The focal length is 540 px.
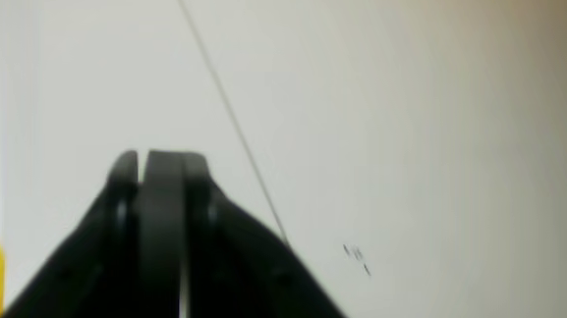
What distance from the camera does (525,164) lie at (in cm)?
39.4

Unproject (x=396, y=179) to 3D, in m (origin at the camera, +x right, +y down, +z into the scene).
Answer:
(0.059, 0.012, 0.314)

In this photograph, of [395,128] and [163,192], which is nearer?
[163,192]

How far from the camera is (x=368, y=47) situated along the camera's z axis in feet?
1.276

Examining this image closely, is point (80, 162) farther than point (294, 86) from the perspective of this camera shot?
No

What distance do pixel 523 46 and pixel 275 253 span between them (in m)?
0.482

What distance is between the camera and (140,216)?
9.1 centimetres

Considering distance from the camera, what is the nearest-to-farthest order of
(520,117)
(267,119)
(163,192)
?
(163,192), (267,119), (520,117)

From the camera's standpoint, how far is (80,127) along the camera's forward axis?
0.729 feet

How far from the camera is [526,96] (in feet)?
1.509

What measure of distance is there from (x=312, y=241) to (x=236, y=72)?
10.6 centimetres

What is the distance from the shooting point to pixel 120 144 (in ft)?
0.747

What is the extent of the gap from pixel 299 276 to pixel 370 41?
1.090 ft

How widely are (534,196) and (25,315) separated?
361 mm

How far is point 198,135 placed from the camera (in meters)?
0.256

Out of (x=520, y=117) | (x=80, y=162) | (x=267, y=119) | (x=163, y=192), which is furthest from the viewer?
(x=520, y=117)

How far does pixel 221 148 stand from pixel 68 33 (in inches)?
3.62

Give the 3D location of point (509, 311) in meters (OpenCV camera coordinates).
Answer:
(0.112, 0.078, 0.292)

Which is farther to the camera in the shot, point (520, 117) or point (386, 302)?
point (520, 117)

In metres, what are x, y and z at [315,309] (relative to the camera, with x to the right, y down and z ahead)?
(0.004, 0.021, 0.075)

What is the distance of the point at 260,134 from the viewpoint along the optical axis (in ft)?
0.914

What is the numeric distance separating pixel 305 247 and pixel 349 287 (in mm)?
26

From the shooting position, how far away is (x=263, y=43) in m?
0.333
